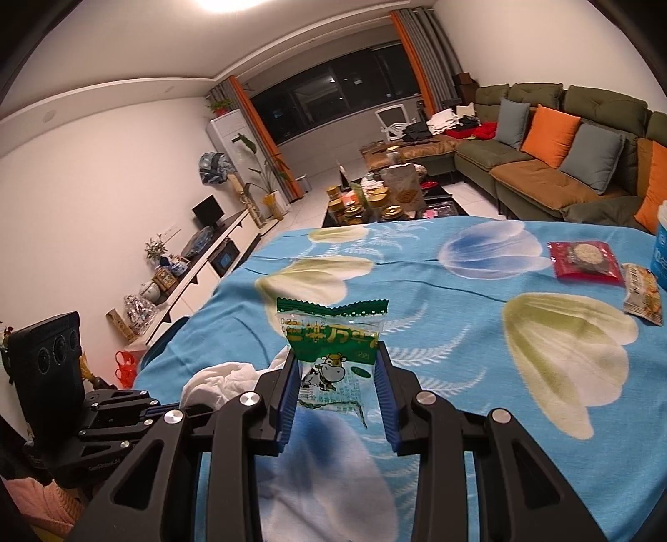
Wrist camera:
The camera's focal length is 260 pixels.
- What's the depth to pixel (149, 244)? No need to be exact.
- It's 6 ft away.
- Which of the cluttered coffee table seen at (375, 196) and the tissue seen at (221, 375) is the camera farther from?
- It would be the cluttered coffee table.
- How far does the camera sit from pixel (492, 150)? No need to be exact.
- Close to 4 ft.
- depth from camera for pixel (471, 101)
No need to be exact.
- That's 7 ft.
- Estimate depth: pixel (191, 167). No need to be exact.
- Close to 8 ft.
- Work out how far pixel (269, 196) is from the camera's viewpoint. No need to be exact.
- Roughly 10 ft.
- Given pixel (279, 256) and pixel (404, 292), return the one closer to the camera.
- That's pixel (404, 292).
